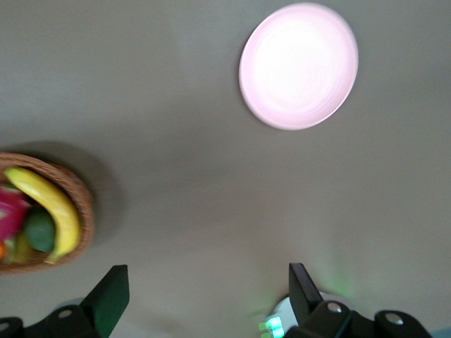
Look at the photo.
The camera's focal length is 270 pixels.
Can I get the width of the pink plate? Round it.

8 inches, roughly.

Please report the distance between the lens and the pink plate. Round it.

Roughly 18 inches.

